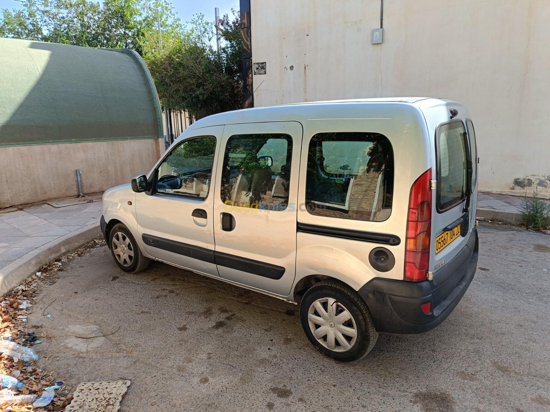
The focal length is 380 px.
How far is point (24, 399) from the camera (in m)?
2.580
